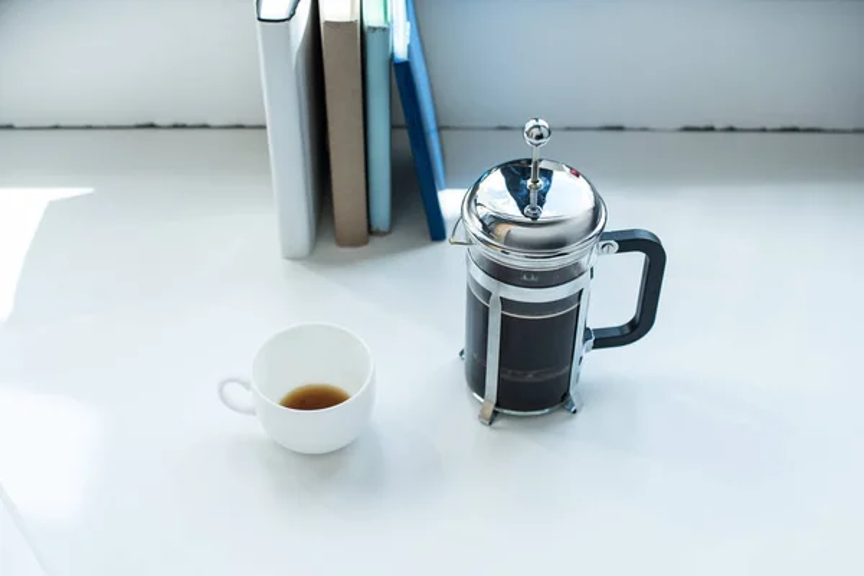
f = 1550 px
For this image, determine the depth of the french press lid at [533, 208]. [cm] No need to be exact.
It's roughly 106 centimeters from the lens.

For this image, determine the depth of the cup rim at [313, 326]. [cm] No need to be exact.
It's roughly 114 centimeters from the lens.

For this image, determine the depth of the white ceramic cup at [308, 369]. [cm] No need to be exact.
It's roughly 115 centimeters from the lens.

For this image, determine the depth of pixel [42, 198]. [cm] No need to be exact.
It's roughly 137 centimeters from the lens.

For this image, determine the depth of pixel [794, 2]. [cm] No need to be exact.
It's roughly 141 centimeters from the lens.

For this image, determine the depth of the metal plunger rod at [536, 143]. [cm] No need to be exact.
It's roughly 105 centimeters from the lens.

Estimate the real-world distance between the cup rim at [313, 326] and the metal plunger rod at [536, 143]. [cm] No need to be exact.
Looks like 22 centimeters.

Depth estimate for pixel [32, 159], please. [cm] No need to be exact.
That's 143 centimeters.

